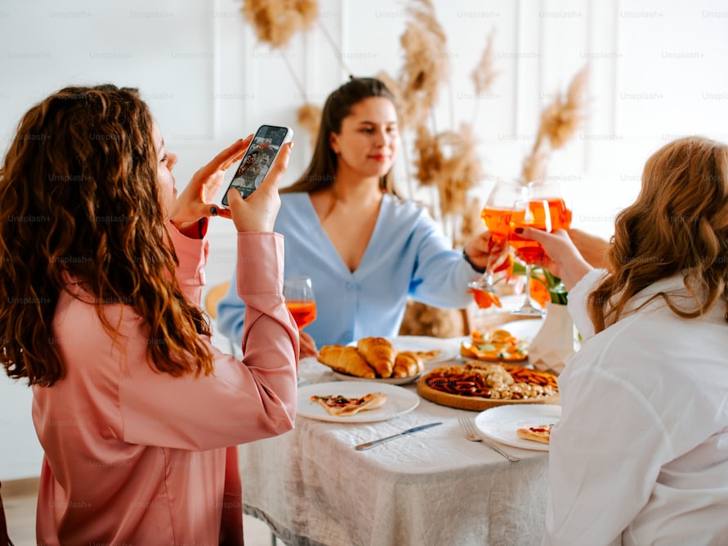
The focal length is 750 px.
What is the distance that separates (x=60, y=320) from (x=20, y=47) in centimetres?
250

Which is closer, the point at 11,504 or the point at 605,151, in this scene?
the point at 11,504

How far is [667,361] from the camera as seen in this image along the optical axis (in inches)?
43.9

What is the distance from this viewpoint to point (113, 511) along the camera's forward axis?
122 cm

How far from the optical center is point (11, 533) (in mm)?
3073

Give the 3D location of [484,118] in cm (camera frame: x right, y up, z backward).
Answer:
(69, 88, -423)

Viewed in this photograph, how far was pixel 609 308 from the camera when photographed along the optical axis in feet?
4.28

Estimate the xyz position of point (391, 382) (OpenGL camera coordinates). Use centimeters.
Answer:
(7, -26, -176)

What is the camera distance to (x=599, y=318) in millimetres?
1311

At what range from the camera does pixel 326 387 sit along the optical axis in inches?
67.4

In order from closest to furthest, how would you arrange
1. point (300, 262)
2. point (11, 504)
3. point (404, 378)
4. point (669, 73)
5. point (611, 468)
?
point (611, 468) < point (404, 378) < point (300, 262) < point (11, 504) < point (669, 73)

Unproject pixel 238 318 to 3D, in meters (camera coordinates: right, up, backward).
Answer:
(-0.39, -0.14, -2.35)

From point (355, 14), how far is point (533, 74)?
115 centimetres

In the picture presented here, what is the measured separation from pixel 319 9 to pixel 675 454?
3144mm

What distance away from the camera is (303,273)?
2631mm

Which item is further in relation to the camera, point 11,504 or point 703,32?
point 703,32

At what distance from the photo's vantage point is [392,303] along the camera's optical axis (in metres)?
2.68

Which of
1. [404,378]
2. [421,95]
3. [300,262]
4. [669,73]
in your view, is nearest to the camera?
[404,378]

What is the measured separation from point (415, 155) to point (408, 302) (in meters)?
0.79

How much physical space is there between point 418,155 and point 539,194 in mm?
2328

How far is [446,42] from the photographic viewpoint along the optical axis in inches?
160

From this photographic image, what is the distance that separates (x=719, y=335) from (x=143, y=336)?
88 centimetres
